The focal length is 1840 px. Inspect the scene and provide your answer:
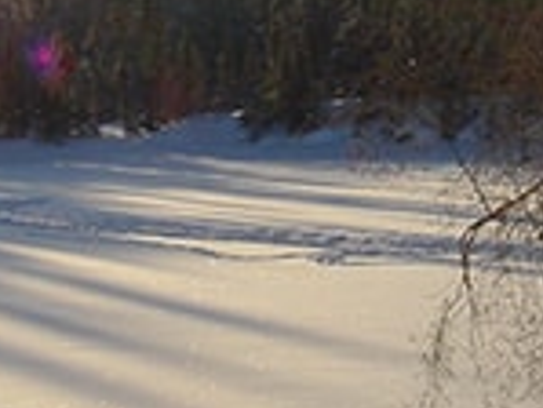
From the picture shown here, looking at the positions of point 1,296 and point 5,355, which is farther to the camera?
point 1,296

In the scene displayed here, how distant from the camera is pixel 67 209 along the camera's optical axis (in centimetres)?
5010

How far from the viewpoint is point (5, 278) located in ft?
115

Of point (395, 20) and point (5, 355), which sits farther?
point (5, 355)

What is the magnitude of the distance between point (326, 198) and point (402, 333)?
25.4m

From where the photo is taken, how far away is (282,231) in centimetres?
4115

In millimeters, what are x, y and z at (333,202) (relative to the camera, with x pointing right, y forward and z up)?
(1663, 49309, 54)

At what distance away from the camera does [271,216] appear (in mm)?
45116

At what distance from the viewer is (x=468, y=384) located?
68.9 ft

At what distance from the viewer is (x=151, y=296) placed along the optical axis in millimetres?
31143

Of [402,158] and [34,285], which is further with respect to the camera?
[34,285]

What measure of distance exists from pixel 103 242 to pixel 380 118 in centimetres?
3239

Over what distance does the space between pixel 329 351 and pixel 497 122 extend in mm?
15093

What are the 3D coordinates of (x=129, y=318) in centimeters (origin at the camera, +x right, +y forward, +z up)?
(-219, 2840, -176)

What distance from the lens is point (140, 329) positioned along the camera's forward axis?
27.1m

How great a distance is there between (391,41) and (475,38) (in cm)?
46

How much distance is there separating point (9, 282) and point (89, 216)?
1323cm

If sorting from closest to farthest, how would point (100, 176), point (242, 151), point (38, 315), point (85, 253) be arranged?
point (38, 315), point (85, 253), point (100, 176), point (242, 151)

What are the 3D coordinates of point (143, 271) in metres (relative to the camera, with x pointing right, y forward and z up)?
(-2.44, 35.23, -1.28)

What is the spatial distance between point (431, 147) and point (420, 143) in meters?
0.39

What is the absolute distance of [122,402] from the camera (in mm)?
21113

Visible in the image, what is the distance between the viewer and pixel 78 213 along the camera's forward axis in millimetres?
48725

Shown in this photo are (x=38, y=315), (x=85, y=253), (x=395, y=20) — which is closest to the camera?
(x=395, y=20)
